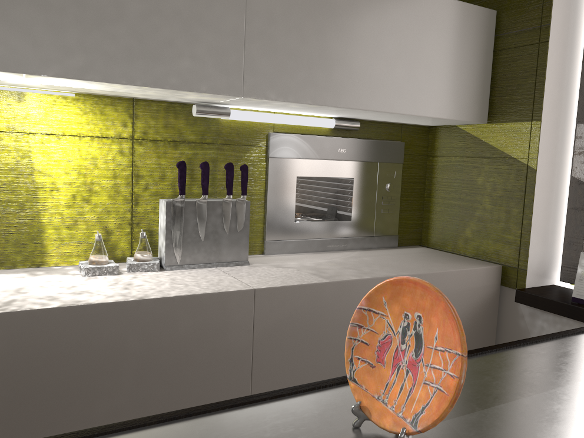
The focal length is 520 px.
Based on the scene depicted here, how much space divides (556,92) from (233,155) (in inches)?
47.4

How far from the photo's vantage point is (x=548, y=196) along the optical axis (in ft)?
6.41

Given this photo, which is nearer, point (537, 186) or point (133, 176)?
point (133, 176)

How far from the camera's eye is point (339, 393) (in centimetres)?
74

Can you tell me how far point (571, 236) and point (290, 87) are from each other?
1201 millimetres

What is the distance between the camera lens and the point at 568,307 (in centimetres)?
175

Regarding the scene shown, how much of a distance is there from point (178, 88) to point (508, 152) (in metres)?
1.28

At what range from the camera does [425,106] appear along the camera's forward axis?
1893 millimetres

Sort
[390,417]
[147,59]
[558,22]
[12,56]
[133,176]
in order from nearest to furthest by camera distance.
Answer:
[390,417]
[12,56]
[147,59]
[133,176]
[558,22]

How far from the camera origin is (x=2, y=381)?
120cm

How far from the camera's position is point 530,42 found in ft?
6.27

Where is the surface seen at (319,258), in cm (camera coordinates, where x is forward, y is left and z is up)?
(200, -10, -15)

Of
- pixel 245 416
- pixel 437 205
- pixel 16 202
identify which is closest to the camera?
pixel 245 416

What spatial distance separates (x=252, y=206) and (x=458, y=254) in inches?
36.2

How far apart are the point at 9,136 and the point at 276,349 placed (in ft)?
3.32

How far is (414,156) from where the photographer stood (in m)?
2.34

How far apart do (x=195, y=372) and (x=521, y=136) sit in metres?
1.44

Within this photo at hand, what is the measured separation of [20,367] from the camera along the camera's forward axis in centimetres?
121

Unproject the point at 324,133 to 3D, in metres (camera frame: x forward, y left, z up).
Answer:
(2.09, -0.13, 0.34)

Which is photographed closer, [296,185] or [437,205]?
[296,185]

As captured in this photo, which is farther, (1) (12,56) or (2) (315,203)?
(2) (315,203)

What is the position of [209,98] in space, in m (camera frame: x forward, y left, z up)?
(1.61, 0.26, 0.37)

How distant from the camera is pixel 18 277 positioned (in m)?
1.50
